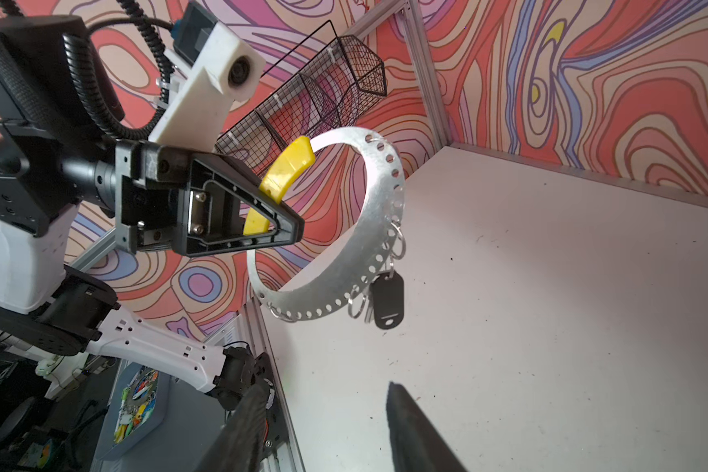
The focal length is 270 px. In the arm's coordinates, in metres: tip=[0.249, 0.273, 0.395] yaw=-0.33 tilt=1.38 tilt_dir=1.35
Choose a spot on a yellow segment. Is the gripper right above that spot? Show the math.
Yellow segment: at (295, 160)
Spot straight below the gripper: below the image
Offset right in the image ≈ 0.000 m
Offset up in the image ≈ 0.123 m
Image right, in the arm's axes = (cos(yaw), sin(yaw)) = (cos(-0.33), sin(-0.33)) = (0.946, -0.324)
Image up, in the arm's axes = (-sin(yaw), cos(yaw)) = (0.324, 0.946)
Move = offset right × image right + offset up × image up = 0.000 × (0.946, -0.324) + 0.123 × (0.324, 0.946) = (0.040, 0.116) m
Target = tip + move = (0.249, 0.273) + (0.040, 0.116) = (0.289, 0.389) m
Distance to move = √(0.040² + 0.116²) = 0.123 m
Lined up (within 0.02 m)? 0.123 ≥ 0.02, so no
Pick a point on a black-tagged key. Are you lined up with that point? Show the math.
Black-tagged key: at (388, 286)
Spot straight below the gripper: below the image
Offset right in the image ≈ 0.025 m
Offset up in the image ≈ 0.073 m
Image right, in the arm's axes = (cos(yaw), sin(yaw)) = (cos(-0.33), sin(-0.33)) = (0.946, -0.324)
Image up, in the arm's axes = (-sin(yaw), cos(yaw)) = (0.324, 0.946)
Move = offset right × image right + offset up × image up = 0.025 × (0.946, -0.324) + 0.073 × (0.324, 0.946) = (0.047, 0.061) m
Target = tip + move = (0.249, 0.273) + (0.047, 0.061) = (0.296, 0.334) m
Distance to move = √(0.047² + 0.061²) = 0.077 m
Lined up (within 0.02 m)? 0.077 ≥ 0.02, so no
